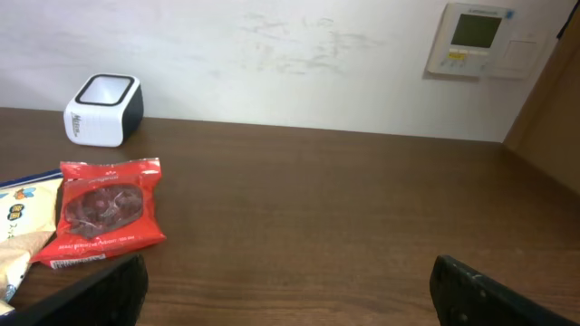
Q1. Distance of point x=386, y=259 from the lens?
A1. 32.8 centimeters

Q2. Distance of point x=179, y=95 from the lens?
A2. 60.0 centimeters

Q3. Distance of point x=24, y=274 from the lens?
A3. 25.7 centimeters

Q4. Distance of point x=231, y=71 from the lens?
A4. 58.4 centimeters

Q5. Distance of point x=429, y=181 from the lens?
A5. 49.5 centimeters

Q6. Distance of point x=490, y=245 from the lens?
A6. 36.7 centimeters

